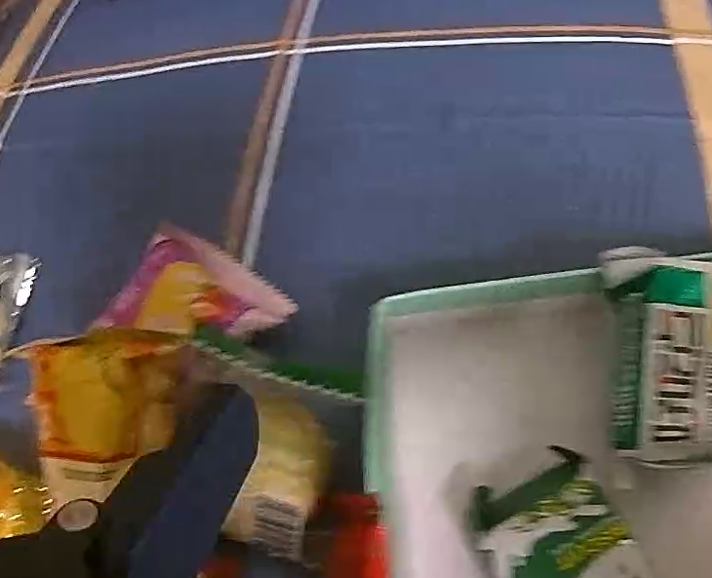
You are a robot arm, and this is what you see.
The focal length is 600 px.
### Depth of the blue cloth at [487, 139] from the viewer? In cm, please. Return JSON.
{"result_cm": 24.8}

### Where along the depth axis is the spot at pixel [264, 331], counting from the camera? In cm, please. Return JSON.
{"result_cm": 23.5}

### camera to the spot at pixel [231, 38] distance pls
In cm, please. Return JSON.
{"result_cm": 31.1}

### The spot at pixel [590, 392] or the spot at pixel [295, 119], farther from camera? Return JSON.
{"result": "spot at pixel [295, 119]"}

